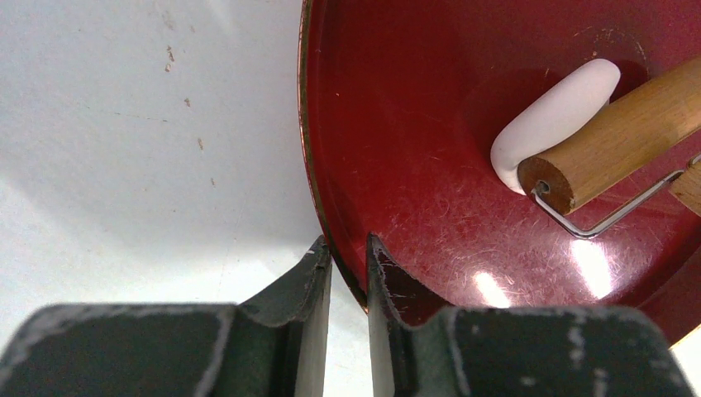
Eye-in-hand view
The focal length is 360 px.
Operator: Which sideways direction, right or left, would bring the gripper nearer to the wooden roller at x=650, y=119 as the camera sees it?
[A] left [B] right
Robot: [B] right
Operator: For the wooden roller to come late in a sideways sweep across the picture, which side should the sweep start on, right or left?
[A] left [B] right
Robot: [A] left
